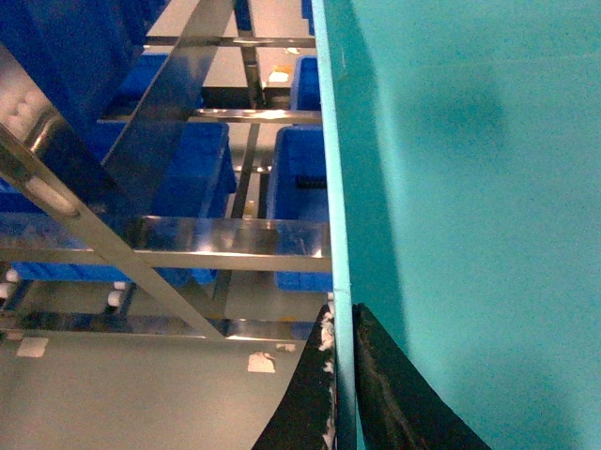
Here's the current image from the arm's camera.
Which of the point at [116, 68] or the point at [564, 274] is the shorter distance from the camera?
The point at [564, 274].

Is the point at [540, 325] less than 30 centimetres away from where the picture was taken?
yes

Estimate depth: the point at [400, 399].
About 6.7 centimetres.

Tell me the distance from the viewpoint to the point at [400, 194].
It's roughly 19.8 centimetres from the lens.

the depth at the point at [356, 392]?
It's about 8.4 centimetres away.

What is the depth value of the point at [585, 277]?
The camera is 18.0 centimetres from the point at [585, 277].

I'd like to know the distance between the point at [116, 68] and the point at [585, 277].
Just about 57.8 centimetres.

